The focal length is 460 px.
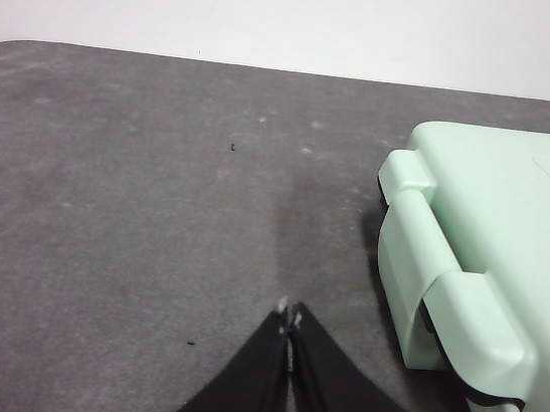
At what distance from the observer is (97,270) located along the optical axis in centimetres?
29.0

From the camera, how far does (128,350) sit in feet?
0.801

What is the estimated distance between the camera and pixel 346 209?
0.383 meters

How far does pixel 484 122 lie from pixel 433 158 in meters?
0.363

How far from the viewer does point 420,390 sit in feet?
0.789

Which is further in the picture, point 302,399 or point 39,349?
point 39,349

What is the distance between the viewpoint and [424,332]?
22.9cm

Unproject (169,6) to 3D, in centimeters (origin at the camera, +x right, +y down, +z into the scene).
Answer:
(-14.5, -27.4, 63.7)

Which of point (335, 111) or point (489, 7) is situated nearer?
point (335, 111)

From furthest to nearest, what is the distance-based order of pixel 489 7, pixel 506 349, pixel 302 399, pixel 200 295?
pixel 489 7 → pixel 200 295 → pixel 506 349 → pixel 302 399

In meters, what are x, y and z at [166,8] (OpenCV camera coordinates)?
(-0.149, -0.272, 0.638)

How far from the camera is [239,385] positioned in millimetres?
81

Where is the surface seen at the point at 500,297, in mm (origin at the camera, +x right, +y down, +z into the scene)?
(96, 39, 193)

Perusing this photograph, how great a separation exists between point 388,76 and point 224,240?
0.478 meters

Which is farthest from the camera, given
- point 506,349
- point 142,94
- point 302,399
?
point 142,94

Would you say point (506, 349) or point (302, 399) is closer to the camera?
point (302, 399)

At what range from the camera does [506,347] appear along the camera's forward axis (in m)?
0.173

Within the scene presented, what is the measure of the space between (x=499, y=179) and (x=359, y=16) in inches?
17.89

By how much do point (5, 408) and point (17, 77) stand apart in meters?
0.443

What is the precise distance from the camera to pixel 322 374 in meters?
0.083

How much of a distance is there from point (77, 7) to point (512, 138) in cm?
58.2

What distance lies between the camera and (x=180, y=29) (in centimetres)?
65.5

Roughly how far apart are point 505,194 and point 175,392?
0.205 metres
